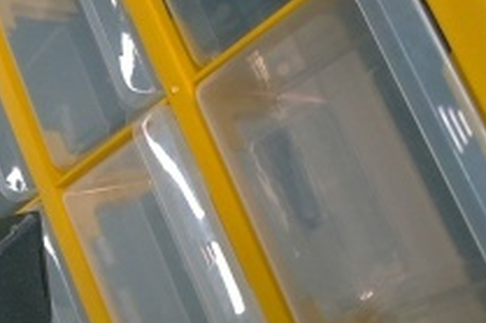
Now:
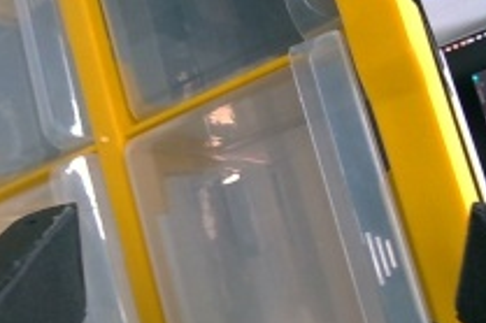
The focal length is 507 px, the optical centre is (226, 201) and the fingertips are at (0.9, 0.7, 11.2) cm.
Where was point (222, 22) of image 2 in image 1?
out of view
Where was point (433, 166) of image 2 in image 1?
out of view
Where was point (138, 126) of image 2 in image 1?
[203, 71]
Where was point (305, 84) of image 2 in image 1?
out of view
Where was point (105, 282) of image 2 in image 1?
[195, 222]
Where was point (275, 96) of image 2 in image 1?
[321, 25]
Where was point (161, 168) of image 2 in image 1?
[230, 109]
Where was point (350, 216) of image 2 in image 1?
[420, 95]
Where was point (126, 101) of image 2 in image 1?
[188, 51]
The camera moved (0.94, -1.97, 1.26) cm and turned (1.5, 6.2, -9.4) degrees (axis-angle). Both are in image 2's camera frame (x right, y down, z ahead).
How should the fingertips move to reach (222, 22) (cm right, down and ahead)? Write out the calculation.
Match in image 1: out of view, so can't triangulate
Estimated depth ≈ 16.1 cm
Right of the camera = (x - centre x) · depth / focal length = (222 - 226) · 16.1 / 507 = -0.1 cm
Down from the camera = (y - centre y) · depth / focal length = (22 - 201) · 16.1 / 507 = -5.7 cm
Offset = (right, down, depth) - fingertips = (-0.1, -5.7, 16.1) - (0.9, 0.7, 11.2) = (-1.0, -6.4, 4.9) cm
If I closed now, would that point be between the fingertips? no
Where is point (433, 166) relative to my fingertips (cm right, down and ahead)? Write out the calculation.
Match in image 1: out of view, so can't triangulate
Estimated depth ≈ 12.5 cm
Right of the camera = (x - centre x) · depth / focal length = (433 - 226) · 12.5 / 507 = 5.1 cm
Down from the camera = (y - centre y) · depth / focal length = (166 - 201) · 12.5 / 507 = -0.9 cm
Offset = (right, down, depth) - fingertips = (5.1, -0.9, 12.5) - (0.9, 0.7, 11.2) = (4.2, -1.6, 1.3) cm
If I closed now, would that point be between the fingertips? no
